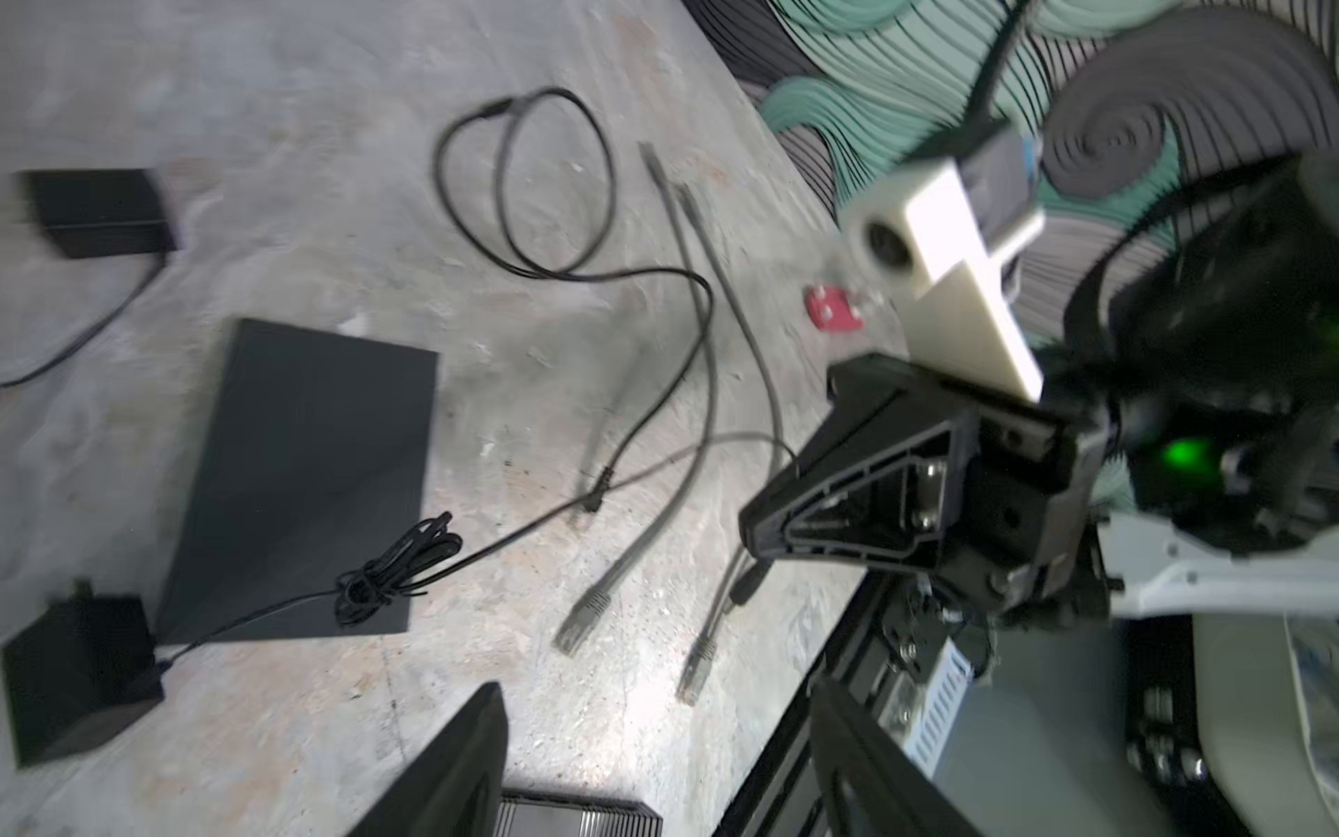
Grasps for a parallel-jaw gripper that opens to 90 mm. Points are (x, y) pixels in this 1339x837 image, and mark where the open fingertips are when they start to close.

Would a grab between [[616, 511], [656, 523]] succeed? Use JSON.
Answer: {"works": false, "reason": "misses"}

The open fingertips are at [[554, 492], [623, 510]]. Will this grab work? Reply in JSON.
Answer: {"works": true}

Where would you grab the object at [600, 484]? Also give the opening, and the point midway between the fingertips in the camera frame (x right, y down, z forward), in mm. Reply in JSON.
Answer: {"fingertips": [[570, 488], [612, 502]], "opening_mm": 34, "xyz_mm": [-49, 44, 342]}

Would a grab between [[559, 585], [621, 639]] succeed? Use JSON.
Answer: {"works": true}

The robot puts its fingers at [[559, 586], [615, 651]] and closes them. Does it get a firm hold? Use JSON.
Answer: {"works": true}

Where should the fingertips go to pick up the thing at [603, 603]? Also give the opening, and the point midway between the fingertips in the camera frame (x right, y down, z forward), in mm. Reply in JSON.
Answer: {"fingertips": [[563, 603], [605, 640]], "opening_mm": 38, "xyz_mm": [-50, 120, 316]}

